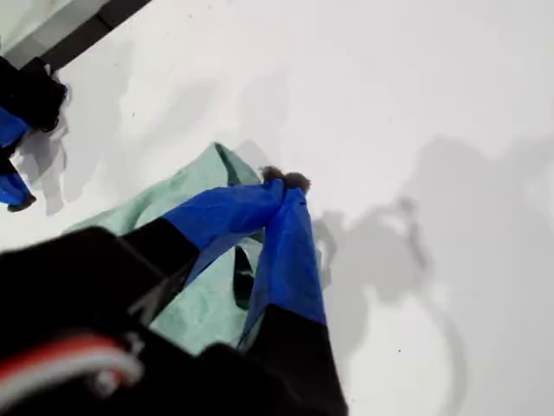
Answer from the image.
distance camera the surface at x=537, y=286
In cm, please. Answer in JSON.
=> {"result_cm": 30}
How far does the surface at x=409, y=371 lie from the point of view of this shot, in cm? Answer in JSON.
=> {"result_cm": 30}
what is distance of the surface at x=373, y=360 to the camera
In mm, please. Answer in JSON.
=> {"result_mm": 305}
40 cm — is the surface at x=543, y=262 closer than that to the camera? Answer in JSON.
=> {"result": true}
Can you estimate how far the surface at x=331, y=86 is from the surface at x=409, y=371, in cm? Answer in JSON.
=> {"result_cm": 25}
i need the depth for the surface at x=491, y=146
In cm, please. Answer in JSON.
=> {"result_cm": 33}
